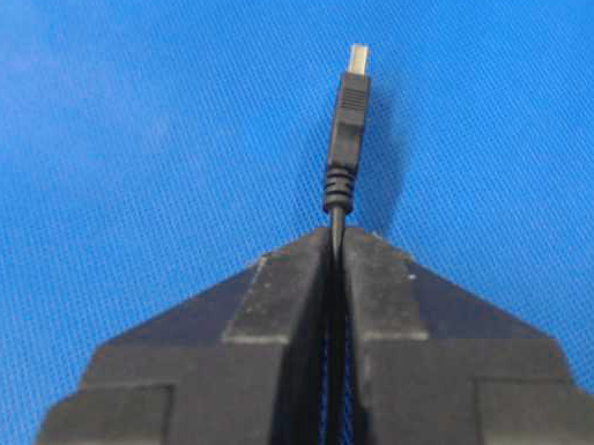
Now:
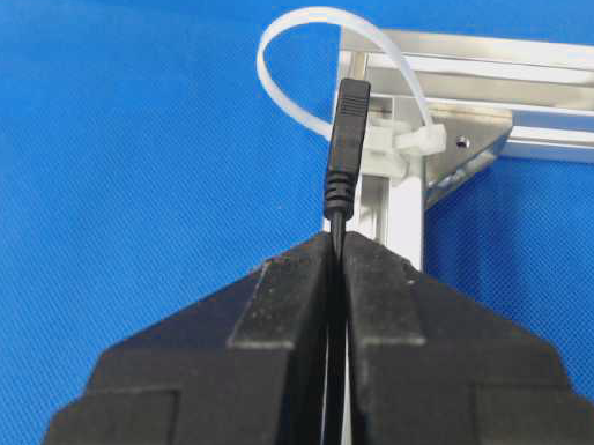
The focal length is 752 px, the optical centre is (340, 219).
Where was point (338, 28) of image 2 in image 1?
out of view
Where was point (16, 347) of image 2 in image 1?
[539, 108]
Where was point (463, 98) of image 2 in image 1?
out of view
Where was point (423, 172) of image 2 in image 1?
out of view
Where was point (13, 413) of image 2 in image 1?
[540, 169]
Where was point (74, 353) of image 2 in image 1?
out of view
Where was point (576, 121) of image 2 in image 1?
out of view
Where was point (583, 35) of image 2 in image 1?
out of view
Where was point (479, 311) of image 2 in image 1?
on the gripper
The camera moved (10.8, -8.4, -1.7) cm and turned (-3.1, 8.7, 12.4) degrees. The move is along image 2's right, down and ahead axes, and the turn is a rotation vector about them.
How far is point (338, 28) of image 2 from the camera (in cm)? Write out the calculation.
In image 1: out of view, so can't triangulate
Depth by eye ~ 27.8 cm
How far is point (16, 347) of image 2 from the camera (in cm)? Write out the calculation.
In image 1: (539, 108)
Lens distortion: small
Corrected for the turn = (539, 108) rotated by (3.1, -8.7, -12.4) degrees = (391, 42)
Disparity in x = 391 - 16 = 375 px
Pixels from centre = 391 - 340 = 51 px
Depth = (focal length * move right - pixels from centre * move ahead) / disparity = (752 * 10.8 - 51 * (-1.7)) / 375 = (8121.6 - (-86.7)) / 375 = 8208.3 / 375 = 21.9 cm
